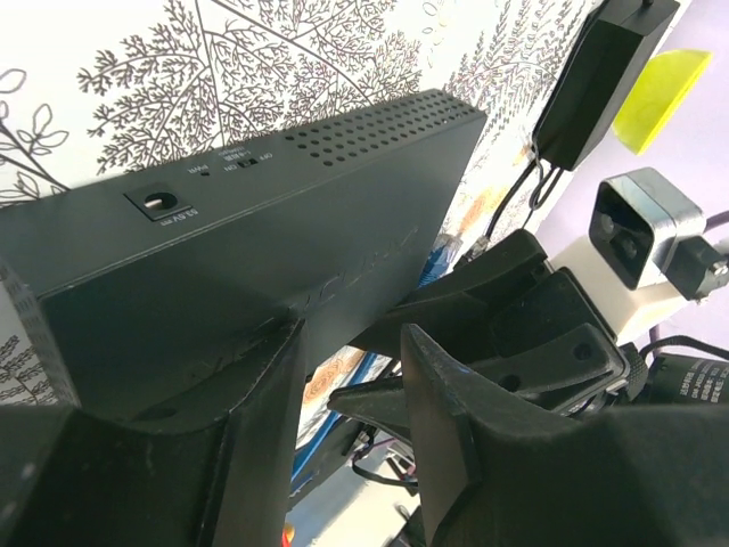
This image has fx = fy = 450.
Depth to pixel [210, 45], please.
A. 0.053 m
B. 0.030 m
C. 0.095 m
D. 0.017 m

C

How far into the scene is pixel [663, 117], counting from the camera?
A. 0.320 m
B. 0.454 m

B

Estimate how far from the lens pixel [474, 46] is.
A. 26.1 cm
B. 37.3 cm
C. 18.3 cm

C

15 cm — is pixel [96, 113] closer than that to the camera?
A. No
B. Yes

B

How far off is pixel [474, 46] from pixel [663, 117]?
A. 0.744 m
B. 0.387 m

B

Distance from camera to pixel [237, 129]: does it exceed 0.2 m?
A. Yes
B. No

B

